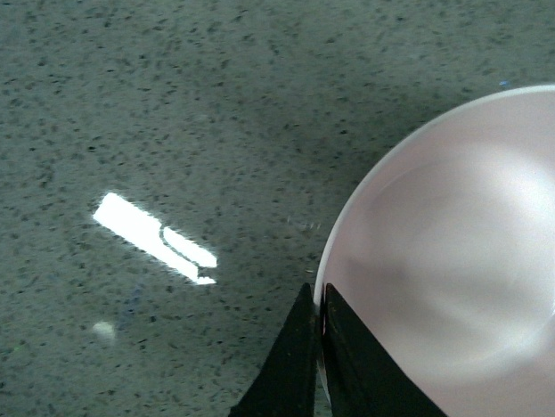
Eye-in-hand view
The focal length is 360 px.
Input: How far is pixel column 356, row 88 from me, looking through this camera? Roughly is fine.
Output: around 5 inches
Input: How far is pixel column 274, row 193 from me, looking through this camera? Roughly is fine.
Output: around 5 inches
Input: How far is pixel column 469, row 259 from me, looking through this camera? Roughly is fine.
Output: around 5 inches
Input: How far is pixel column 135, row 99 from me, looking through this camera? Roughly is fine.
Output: around 5 inches
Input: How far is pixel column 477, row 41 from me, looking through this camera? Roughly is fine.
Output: around 6 inches
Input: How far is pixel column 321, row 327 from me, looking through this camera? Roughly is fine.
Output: around 3 inches
